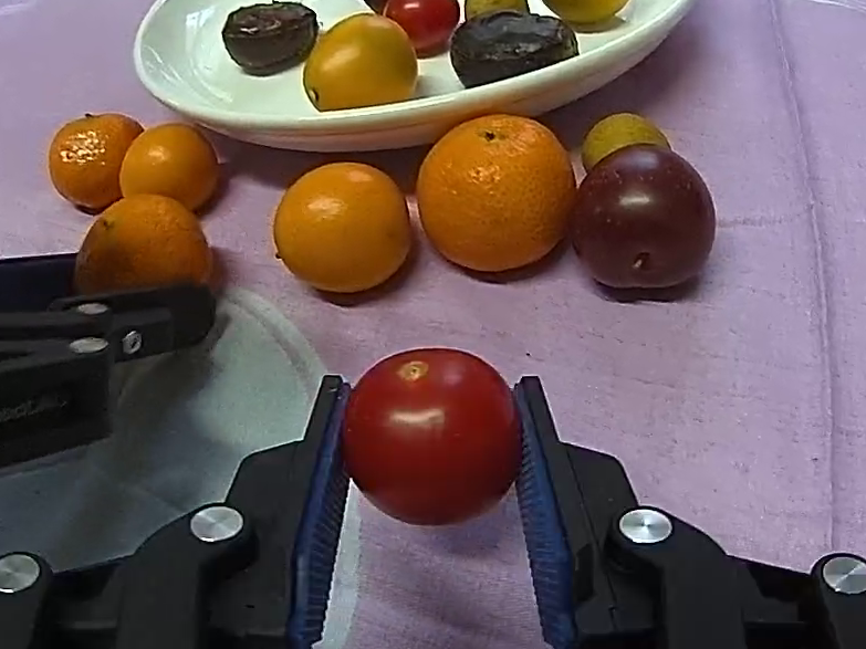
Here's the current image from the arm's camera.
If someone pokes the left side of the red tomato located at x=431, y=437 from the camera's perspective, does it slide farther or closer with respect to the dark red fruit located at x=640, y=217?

Closer.

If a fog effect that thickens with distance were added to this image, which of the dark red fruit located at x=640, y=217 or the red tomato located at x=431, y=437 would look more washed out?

The dark red fruit.

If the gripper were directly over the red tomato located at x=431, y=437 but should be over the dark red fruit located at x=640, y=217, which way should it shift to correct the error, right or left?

Right.

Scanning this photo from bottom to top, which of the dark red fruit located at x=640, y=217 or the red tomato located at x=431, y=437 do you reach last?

The dark red fruit.

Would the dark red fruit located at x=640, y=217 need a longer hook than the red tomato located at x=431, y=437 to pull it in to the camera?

Yes.

